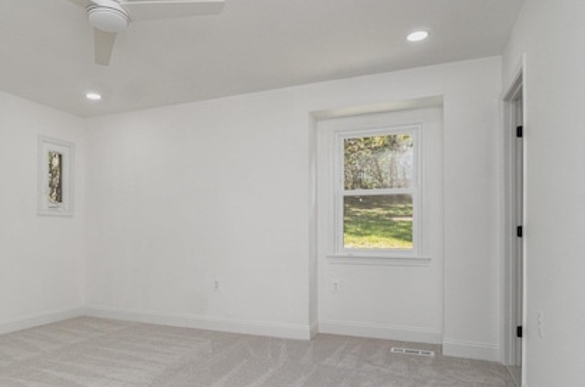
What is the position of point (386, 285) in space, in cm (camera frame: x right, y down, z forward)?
(98, 100, 430)

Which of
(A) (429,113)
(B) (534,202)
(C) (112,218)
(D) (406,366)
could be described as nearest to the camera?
(B) (534,202)

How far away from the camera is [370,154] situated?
4525 mm

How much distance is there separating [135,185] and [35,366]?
2.52 meters

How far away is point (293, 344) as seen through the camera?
3.97m

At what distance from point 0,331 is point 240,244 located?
2.84 m

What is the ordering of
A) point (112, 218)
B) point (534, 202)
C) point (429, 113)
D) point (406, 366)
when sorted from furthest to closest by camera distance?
point (112, 218)
point (429, 113)
point (406, 366)
point (534, 202)

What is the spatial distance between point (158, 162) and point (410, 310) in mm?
3441

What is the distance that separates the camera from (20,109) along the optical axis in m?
4.46

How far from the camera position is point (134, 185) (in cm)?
506

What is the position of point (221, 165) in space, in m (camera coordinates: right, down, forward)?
(-0.86, -0.32, 4.67)

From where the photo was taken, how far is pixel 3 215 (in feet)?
13.8

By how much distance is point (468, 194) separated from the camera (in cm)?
385

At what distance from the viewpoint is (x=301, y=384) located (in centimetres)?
293

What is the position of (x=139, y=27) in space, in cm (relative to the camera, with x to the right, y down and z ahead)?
(-117, -124, 299)

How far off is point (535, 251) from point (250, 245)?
9.11 feet

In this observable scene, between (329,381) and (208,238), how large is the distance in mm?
2294

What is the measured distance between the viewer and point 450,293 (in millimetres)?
3824

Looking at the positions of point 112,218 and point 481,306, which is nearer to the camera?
point 481,306

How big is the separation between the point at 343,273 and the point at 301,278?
511mm

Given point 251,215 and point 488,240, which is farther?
point 251,215

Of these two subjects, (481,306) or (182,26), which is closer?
(182,26)

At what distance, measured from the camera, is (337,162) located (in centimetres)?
461
